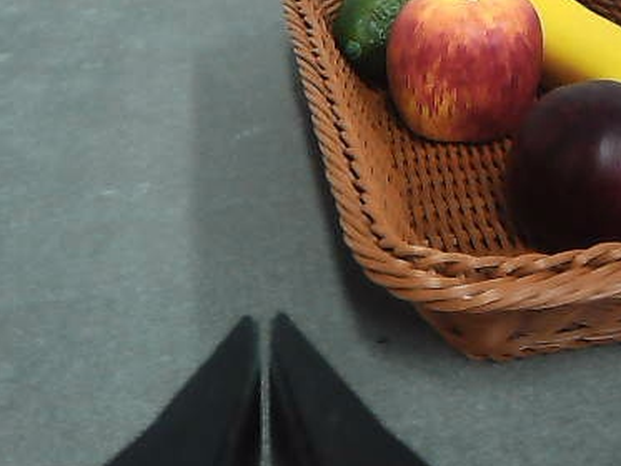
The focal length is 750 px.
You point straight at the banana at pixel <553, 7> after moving 0.140 meters to the right and 0.009 meters up.
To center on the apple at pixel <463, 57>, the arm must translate right.
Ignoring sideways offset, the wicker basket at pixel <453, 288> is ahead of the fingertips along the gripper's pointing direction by 0.079 meters.
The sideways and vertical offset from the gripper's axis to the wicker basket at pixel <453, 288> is 0.051 meters to the right and 0.037 meters down.
